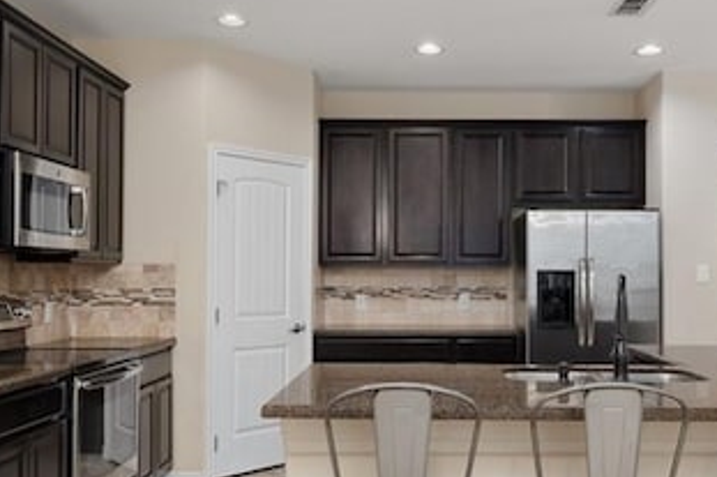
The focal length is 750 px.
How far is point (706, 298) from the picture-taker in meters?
4.87

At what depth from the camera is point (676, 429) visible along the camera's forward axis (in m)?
2.37

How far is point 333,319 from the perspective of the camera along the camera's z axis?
5.82 m

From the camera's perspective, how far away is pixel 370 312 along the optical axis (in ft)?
19.1

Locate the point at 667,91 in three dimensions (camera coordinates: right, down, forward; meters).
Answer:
(2.10, -1.00, 4.96)

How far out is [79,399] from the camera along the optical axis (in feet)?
10.8

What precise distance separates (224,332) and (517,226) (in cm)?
214

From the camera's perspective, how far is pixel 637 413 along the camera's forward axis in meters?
1.91

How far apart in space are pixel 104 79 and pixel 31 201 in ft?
3.75

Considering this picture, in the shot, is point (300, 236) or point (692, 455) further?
point (300, 236)

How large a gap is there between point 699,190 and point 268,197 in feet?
9.46

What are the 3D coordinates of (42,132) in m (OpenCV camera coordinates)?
(-1.48, -0.49, 3.70)

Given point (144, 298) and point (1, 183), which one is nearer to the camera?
point (1, 183)

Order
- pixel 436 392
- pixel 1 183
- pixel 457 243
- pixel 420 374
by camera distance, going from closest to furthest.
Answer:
pixel 436 392
pixel 420 374
pixel 1 183
pixel 457 243

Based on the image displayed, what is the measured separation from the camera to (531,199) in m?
5.44

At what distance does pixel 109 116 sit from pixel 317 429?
9.10 ft

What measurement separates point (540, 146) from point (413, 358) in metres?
1.83

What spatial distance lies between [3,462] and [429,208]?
11.3ft

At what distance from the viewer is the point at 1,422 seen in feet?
8.90

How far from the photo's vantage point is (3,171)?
337 cm

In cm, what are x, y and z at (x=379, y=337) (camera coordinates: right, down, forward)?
(15, 69, 514)

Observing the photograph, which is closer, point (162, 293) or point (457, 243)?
point (162, 293)

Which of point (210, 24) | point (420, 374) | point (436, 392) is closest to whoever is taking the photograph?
point (436, 392)
